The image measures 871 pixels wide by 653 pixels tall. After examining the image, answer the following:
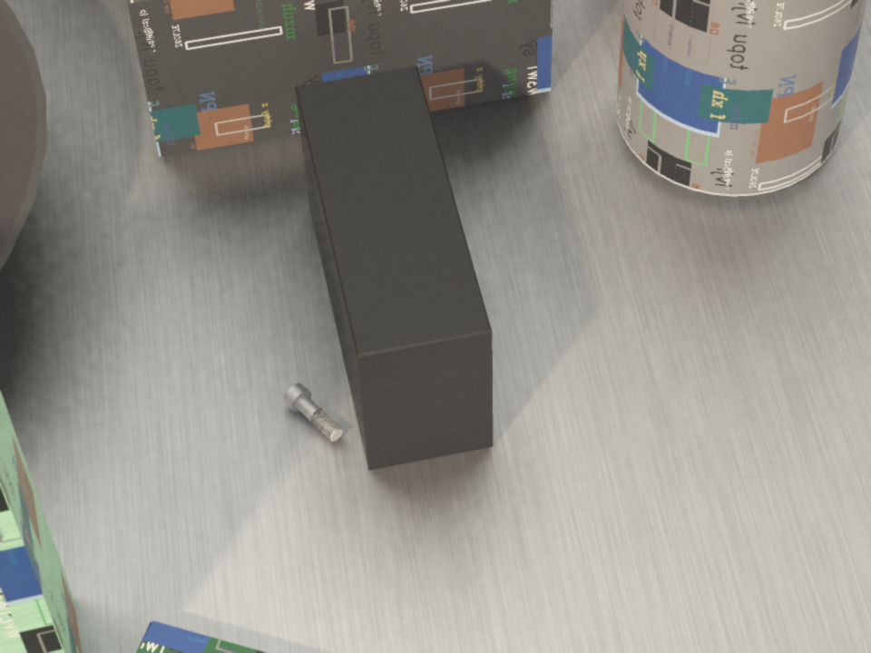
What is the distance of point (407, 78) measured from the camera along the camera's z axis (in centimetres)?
60.1

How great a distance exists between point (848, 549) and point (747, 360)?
0.070 meters

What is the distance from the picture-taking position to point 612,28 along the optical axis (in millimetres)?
692

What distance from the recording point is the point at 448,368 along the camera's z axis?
554 mm

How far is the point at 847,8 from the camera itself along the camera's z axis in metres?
0.589

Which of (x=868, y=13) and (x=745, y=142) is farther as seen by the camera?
(x=868, y=13)

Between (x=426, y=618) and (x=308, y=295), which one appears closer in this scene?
(x=426, y=618)

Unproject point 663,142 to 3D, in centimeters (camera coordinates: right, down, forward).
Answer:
(7.2, -5.8, 63.4)

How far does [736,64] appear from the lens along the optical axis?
593 mm

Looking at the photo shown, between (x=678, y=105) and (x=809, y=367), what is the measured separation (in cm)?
9.0

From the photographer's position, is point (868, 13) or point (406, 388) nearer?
point (406, 388)

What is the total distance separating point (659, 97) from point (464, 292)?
110 mm

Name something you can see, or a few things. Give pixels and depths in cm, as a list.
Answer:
- bolt (311, 410): 59.3 cm

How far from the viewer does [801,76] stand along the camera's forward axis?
1.970 ft

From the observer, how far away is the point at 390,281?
0.555 meters

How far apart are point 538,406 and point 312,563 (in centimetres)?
8.4

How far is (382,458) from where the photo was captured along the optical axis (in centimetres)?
58.3

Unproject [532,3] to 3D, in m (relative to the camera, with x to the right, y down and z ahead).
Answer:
(0.031, -0.103, 0.640)
